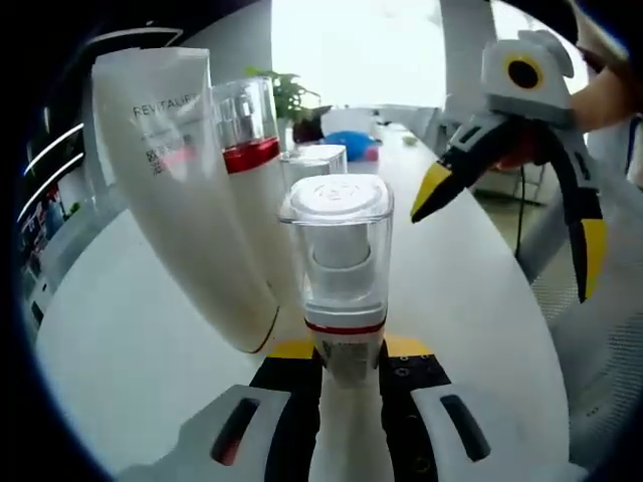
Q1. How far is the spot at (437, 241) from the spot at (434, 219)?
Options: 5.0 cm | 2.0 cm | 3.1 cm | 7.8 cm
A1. 5.0 cm

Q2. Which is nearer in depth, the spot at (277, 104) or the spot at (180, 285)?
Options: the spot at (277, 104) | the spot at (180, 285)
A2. the spot at (180, 285)

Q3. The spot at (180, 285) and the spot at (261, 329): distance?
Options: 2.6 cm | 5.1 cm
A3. 5.1 cm

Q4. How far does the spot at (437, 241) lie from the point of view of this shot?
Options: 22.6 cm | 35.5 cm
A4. 22.6 cm

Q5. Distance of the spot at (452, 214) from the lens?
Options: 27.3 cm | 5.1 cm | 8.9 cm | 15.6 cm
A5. 27.3 cm

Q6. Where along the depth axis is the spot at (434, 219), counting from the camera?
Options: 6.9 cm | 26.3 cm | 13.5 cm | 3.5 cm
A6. 26.3 cm

